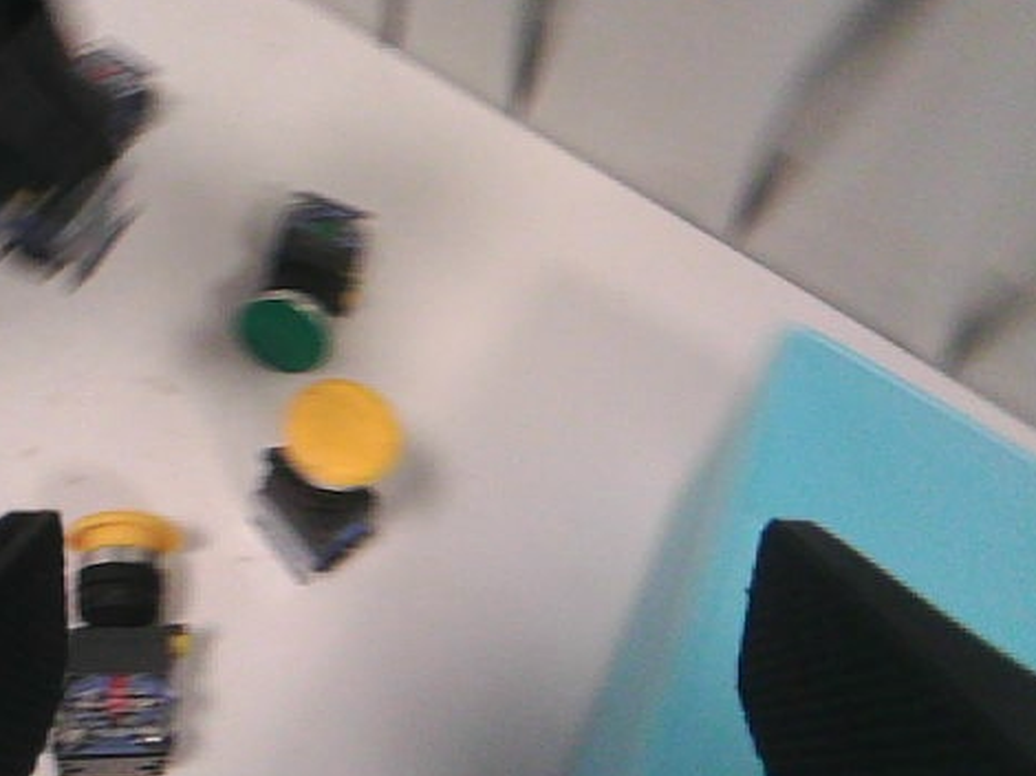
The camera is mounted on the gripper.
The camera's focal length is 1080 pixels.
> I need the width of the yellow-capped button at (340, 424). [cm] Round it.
4 cm wide.
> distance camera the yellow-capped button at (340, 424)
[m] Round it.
Close to 0.35 m.
